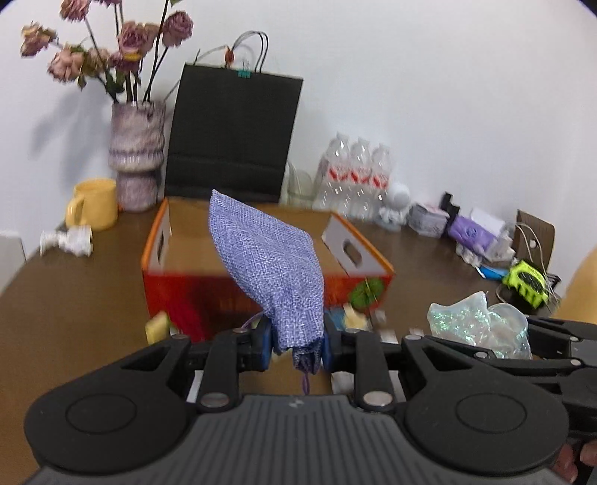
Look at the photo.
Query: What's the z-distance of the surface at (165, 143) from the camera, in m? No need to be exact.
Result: 0.56 metres.
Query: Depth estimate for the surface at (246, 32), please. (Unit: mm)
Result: 501 millimetres.
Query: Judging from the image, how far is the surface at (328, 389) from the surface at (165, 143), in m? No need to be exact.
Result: 0.59 metres.
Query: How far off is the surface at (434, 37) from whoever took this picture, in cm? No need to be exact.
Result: 57 centimetres.
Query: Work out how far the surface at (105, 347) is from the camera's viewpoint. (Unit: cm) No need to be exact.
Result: 24 centimetres.
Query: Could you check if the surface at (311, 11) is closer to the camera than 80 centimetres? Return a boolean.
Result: True
